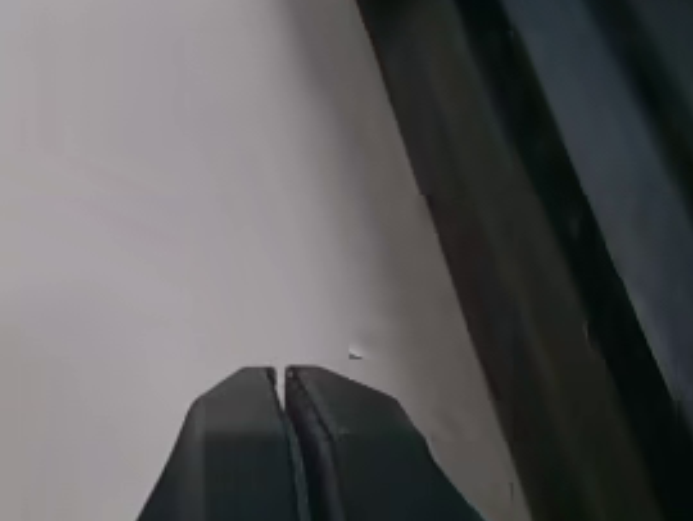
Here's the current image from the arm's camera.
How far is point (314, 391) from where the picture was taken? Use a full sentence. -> From where the picture was taken, point (314, 391) is about 8.4 centimeters away.
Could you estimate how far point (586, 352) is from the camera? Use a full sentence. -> The picture puts point (586, 352) at a depth of 12.7 centimeters.
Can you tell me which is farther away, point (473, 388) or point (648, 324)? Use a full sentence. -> Between point (473, 388) and point (648, 324), the greater distance from the camera belongs to point (473, 388).
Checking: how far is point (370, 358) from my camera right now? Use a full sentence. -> The distance between the camera and point (370, 358) comes out to 14.7 centimeters.
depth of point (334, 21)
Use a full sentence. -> Looking through the camera, point (334, 21) is about 18.4 centimeters away.
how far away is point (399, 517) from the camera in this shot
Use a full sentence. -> From the lens, point (399, 517) is about 6.9 centimeters away.
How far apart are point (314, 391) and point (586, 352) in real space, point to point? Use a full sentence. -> The Euclidean distance from point (314, 391) to point (586, 352) measures 5.3 centimeters.
